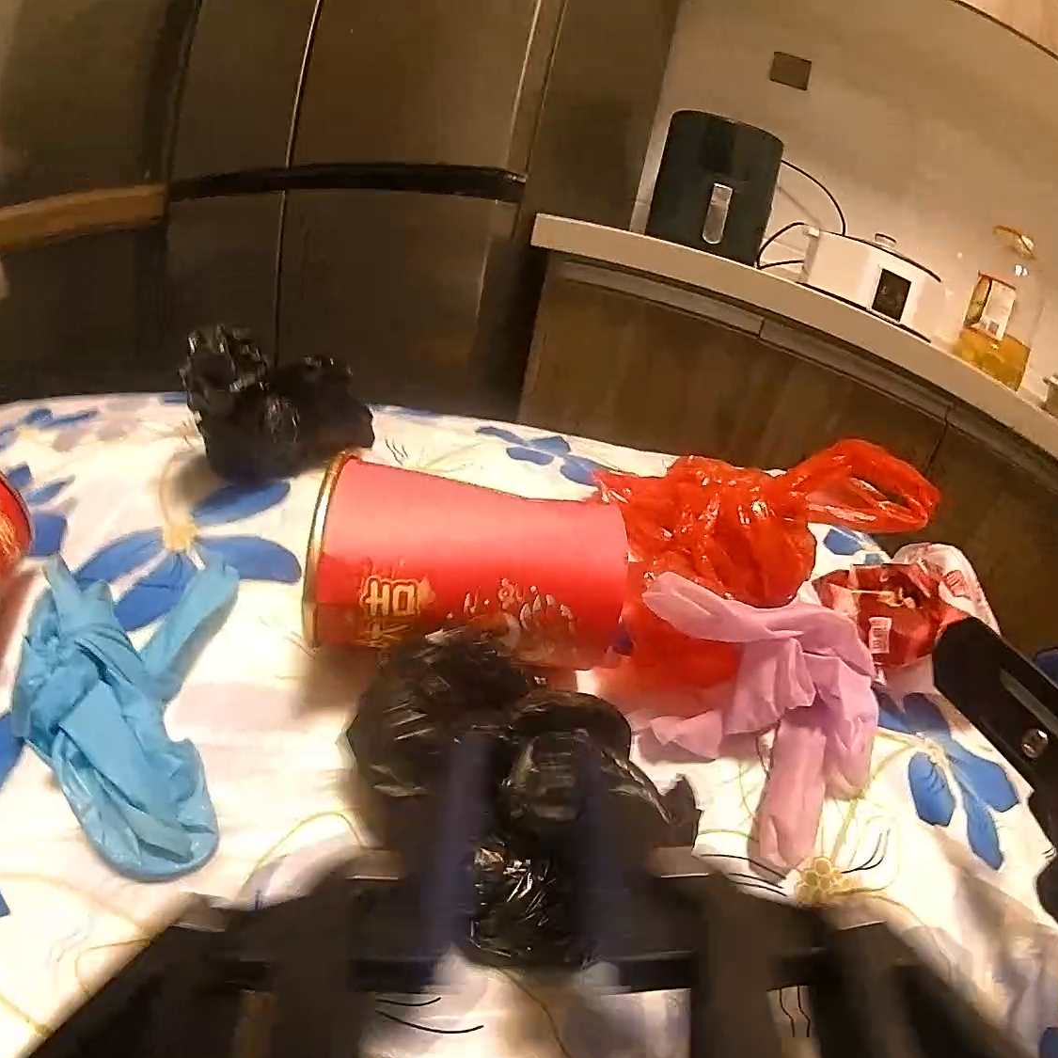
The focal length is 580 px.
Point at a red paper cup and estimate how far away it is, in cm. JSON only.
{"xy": [408, 553], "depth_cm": 13.5}
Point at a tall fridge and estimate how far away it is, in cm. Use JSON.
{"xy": [366, 158], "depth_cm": 58.2}
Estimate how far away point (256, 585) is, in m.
0.189
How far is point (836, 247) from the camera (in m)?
0.734
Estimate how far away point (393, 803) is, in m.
0.121
